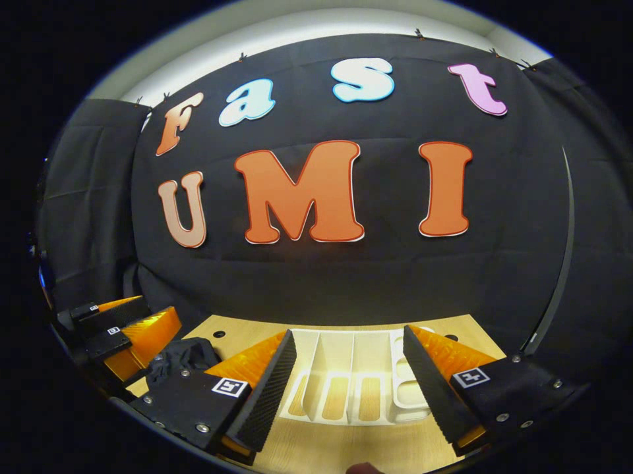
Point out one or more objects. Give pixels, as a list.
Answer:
- table (337, 455)
- white bookshelf (351, 382)
- schoolbag (186, 359)

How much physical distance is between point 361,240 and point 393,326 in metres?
0.405

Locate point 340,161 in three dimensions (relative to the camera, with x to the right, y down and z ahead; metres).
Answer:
(0.062, -0.237, 0.546)

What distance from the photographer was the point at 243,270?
0.725m

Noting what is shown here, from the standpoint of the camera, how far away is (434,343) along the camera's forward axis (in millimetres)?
107

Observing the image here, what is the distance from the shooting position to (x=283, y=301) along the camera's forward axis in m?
0.737

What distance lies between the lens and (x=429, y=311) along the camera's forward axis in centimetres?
64.9

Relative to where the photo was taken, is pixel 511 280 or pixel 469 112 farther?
pixel 511 280

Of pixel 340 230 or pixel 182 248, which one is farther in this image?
pixel 182 248

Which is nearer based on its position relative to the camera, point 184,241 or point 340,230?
point 340,230

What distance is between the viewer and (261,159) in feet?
1.921

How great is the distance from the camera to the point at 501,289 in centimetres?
56.3

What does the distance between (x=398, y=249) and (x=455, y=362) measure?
549mm

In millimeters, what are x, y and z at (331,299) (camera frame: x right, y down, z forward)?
(51, 246, 698)

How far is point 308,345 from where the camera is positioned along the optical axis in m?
0.465

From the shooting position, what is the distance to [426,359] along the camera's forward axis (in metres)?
0.092

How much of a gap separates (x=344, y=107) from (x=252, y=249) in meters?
0.591

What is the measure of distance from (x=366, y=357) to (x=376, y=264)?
31.6 cm
